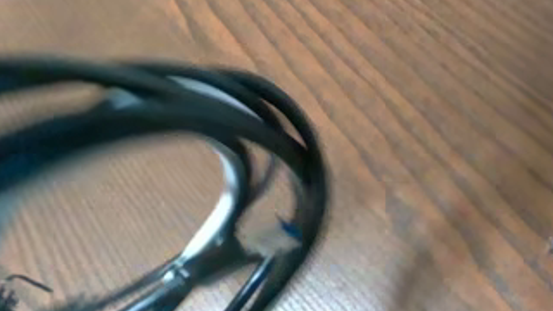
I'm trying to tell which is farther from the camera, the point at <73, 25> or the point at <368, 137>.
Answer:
The point at <73, 25>.
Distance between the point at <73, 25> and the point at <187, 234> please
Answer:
190 mm.
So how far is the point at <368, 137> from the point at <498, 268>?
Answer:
87 mm.
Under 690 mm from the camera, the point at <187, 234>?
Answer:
Yes.
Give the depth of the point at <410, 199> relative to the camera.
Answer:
273 mm.
